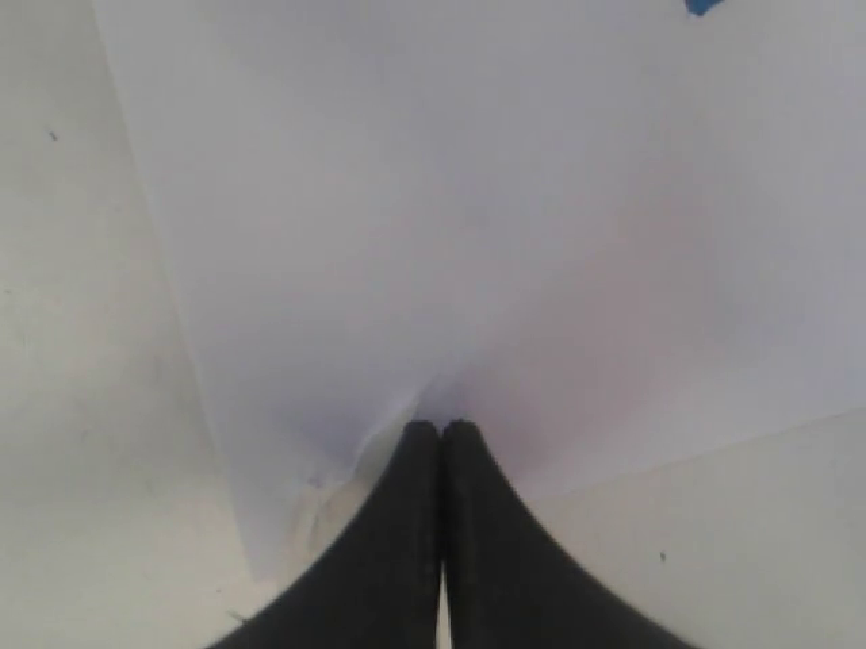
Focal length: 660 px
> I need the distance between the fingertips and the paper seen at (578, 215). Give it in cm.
5.4 cm
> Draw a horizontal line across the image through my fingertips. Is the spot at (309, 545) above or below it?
below
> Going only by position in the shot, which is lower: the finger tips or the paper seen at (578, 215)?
the finger tips
